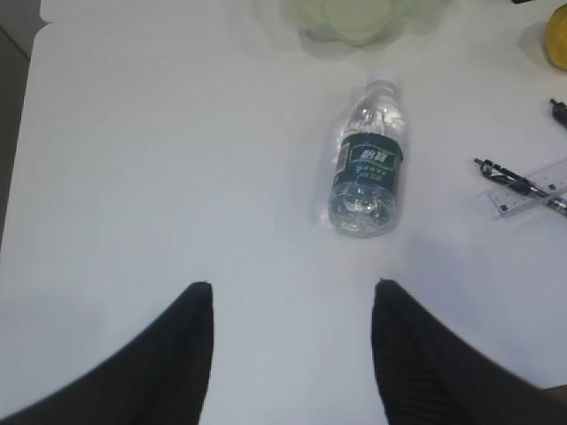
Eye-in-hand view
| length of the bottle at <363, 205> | 17.3 cm |
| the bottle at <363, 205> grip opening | 5.9 cm |
